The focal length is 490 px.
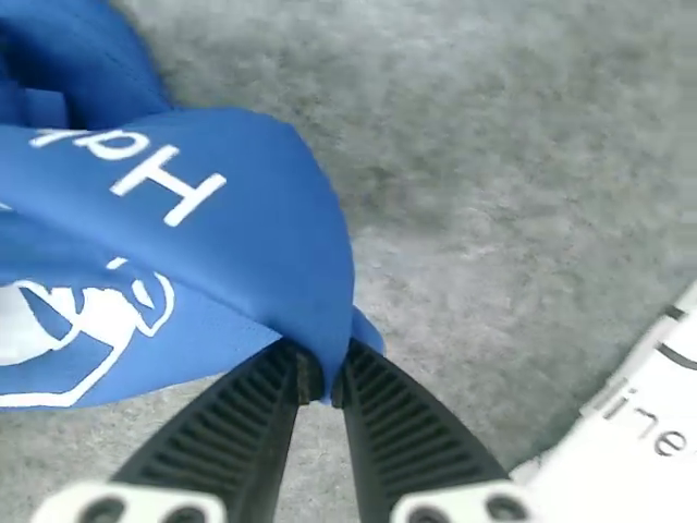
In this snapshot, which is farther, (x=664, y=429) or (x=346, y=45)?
(x=664, y=429)

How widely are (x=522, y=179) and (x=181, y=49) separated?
135 millimetres

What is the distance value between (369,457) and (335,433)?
5.83 inches

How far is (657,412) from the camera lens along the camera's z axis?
205 mm

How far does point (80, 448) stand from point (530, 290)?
0.22 meters

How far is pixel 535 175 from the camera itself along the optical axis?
19.2 centimetres

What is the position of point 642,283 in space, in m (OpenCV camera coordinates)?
(0.119, 0.009, 0.208)

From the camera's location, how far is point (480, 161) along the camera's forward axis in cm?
19.0

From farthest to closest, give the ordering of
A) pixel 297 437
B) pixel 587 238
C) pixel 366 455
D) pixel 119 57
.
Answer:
pixel 297 437, pixel 587 238, pixel 119 57, pixel 366 455

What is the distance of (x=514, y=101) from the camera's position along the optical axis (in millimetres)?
182

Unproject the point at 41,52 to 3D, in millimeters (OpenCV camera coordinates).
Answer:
(-102, -67, 158)

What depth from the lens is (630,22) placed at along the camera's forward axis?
0.569 feet

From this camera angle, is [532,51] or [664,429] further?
[664,429]

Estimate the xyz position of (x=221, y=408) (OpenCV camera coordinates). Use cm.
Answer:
(-2.7, 2.9, 9.8)

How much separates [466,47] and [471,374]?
0.14 m

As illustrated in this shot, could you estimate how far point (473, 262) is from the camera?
204 millimetres

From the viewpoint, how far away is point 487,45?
0.18 metres

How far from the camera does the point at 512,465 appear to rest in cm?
24.0

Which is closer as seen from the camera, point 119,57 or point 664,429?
point 119,57

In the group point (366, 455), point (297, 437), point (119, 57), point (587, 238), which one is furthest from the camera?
point (297, 437)

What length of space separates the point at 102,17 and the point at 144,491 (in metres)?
0.15

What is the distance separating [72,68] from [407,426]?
153 mm

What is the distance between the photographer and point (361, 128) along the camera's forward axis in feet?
0.61
